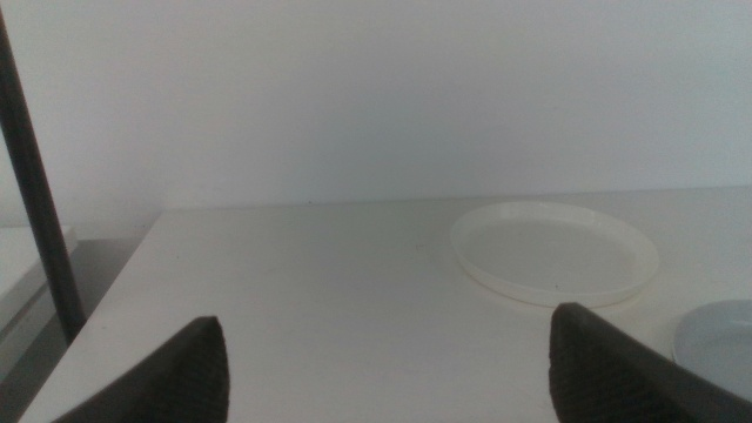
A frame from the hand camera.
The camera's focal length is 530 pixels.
Is the gripper's horizontal pixel coordinate larger or smaller than the dark upright pole at (35, 176)'s, when x is measured from the left edge of the camera image?
larger

Suppose the arm on whichever side of the frame is closer handles the grey-blue bowl at (723, 335). Is that the right-side arm?
yes

If this image were projected onto a see-through screen, is the grey-blue bowl at (723, 335) on the left or right for viewers on the projector's side?
right

Sorting detections by x ascending, would the dark upright pole at (35, 176) come after or before an object sitting exactly at the image centre?
before

